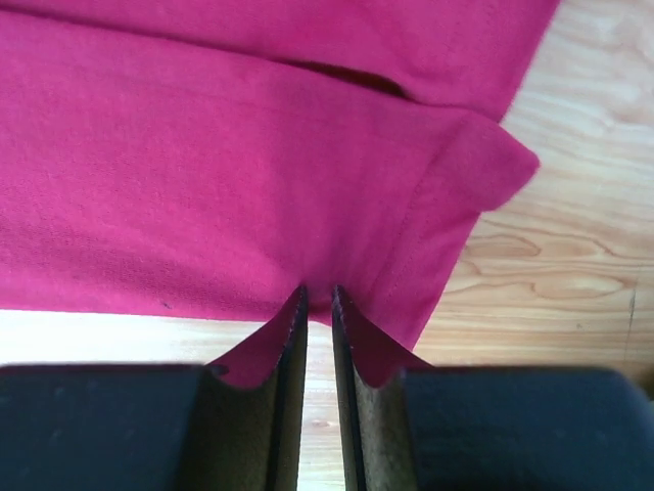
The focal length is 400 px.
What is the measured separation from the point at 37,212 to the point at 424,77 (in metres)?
0.123

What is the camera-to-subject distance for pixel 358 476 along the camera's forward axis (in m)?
0.073

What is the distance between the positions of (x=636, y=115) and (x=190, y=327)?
17.1 cm

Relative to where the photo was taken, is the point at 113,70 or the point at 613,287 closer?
the point at 113,70

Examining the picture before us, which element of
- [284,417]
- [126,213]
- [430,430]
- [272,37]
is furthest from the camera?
[126,213]

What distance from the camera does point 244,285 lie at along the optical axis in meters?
0.146

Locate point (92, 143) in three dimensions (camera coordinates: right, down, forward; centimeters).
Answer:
(-6.6, -2.9, 11.2)

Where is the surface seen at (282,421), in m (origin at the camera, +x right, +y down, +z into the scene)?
(-0.007, 0.030, 0.067)

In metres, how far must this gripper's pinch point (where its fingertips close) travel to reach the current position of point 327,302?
0.006

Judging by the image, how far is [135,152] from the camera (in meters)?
0.115

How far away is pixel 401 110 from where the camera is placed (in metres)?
0.116

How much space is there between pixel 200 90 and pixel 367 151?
51 mm

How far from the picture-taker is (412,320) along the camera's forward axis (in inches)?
6.38

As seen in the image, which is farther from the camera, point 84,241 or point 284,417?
point 84,241

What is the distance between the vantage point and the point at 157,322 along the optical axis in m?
0.151

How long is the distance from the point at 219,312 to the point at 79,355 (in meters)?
0.060

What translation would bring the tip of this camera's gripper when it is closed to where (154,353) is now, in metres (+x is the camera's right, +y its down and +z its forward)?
(-0.067, 0.024, 0.010)

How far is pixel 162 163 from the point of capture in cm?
11.7

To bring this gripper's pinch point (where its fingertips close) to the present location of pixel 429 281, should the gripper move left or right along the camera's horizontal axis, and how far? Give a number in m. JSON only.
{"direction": "right", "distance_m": 0.042}

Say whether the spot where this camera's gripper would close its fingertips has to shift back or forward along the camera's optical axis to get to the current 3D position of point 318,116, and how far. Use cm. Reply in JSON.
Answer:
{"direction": "back", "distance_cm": 3.5}

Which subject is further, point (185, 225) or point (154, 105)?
point (185, 225)

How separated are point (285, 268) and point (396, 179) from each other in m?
0.049

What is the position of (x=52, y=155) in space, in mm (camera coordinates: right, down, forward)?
(-78, -25, 113)

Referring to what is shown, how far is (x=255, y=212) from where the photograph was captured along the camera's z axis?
0.128 metres

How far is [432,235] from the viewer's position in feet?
0.462

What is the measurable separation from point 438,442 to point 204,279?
0.403 feet

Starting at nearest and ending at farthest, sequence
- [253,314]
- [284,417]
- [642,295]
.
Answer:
[284,417] → [253,314] → [642,295]
